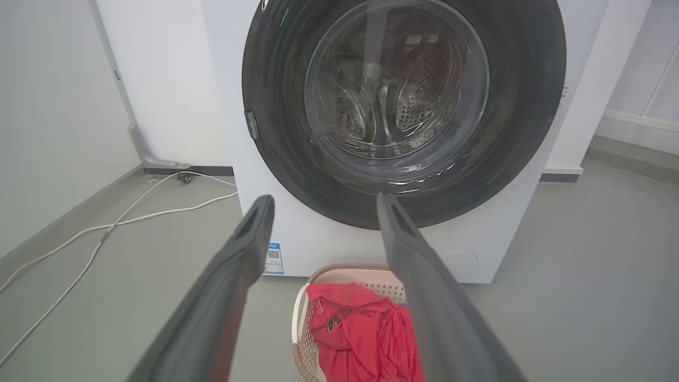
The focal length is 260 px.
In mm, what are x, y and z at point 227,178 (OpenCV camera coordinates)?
(-506, -26, 1205)

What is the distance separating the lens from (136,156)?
1131mm

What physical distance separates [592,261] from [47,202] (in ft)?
5.584

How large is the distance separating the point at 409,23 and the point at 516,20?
146 mm

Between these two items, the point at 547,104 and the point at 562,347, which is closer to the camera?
the point at 547,104

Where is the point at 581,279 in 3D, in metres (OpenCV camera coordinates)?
(0.682, 0.267, 0.689)

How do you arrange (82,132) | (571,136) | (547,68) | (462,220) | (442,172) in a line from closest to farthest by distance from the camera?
(547,68) → (442,172) → (462,220) → (82,132) → (571,136)

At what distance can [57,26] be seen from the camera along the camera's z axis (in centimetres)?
76.2

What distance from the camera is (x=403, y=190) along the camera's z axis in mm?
489

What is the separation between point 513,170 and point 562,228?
672 mm

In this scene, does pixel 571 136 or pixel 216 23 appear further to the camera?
pixel 571 136

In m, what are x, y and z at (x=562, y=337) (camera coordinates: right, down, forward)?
(0.510, 0.349, 0.556)

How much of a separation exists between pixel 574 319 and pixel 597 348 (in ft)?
0.234

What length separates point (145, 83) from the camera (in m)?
1.019

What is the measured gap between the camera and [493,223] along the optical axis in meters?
0.555

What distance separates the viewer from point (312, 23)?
37.6 centimetres

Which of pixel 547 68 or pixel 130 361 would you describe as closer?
pixel 547 68

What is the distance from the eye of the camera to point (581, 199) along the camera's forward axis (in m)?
1.017

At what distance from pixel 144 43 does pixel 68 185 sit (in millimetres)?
572

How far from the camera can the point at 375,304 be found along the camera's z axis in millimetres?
517

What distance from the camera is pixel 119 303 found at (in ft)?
2.124

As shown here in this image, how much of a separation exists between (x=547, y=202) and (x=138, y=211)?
1.611m

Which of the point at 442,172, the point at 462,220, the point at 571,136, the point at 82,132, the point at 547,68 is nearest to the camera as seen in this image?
the point at 547,68
